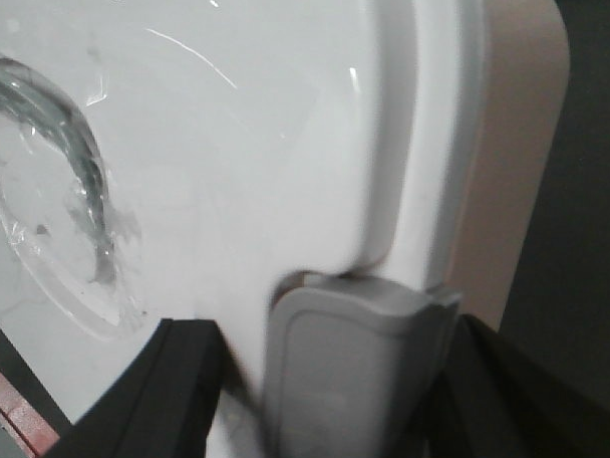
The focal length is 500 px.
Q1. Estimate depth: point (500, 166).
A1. 3.2 in.

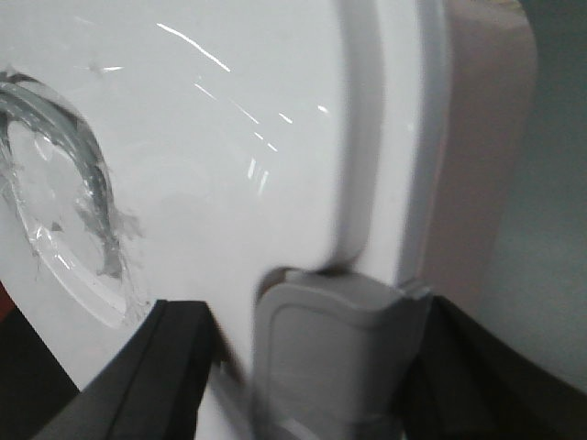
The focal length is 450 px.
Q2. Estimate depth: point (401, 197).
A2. 2.9 in.

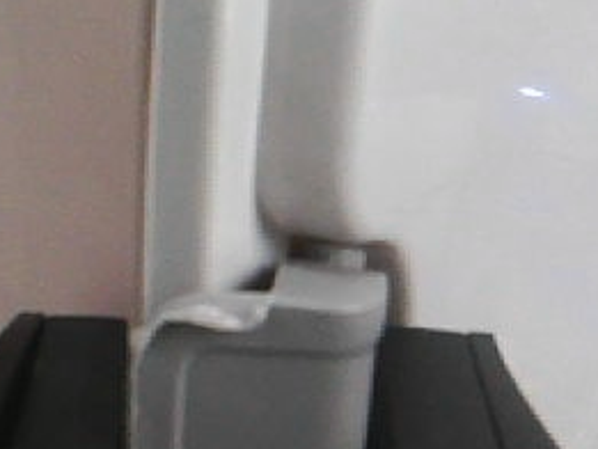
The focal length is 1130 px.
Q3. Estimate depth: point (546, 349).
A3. 6.4 in.

